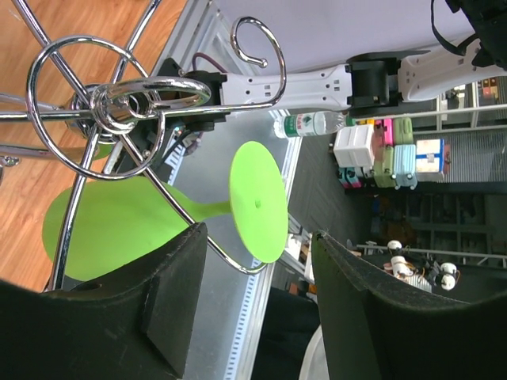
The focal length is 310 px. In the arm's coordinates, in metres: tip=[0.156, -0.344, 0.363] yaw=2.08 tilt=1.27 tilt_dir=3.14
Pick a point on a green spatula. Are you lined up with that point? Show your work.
Green spatula: at (125, 219)
Spot straight below the gripper: (120, 226)
Error right in the image ≈ 0.002 m
Error up in the image ≈ 0.004 m
Image right, in the arm's axes = (cos(yaw), sin(yaw)) = (cos(2.08), sin(2.08)) = (-0.487, 0.873)
Image up, in the arm's axes = (-sin(yaw), cos(yaw)) = (-0.873, -0.487)
Move = error right × image right + error up × image up = 0.002 × (-0.487, 0.873) + 0.004 × (-0.873, -0.487) = (-0.004, 0.000) m
New position = tip + move = (0.156, -0.344) + (-0.004, 0.000) = (0.152, -0.344) m
Distance to move = √((-0.004)² + 0.000²) = 0.004 m
Lined up (within 0.02 m)? 0.004 < 0.02, so yes
